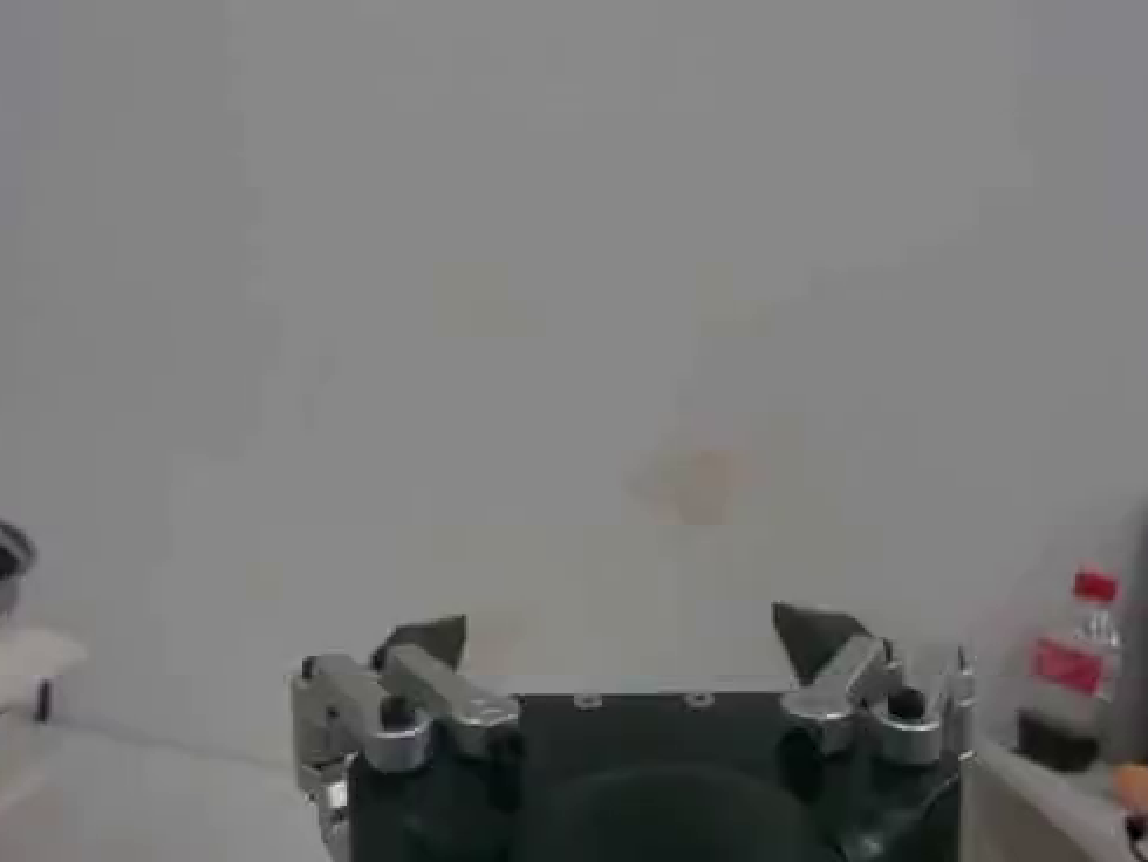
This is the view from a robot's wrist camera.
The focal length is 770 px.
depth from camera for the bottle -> approx. 624 millimeters
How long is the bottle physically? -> approx. 165 millimeters
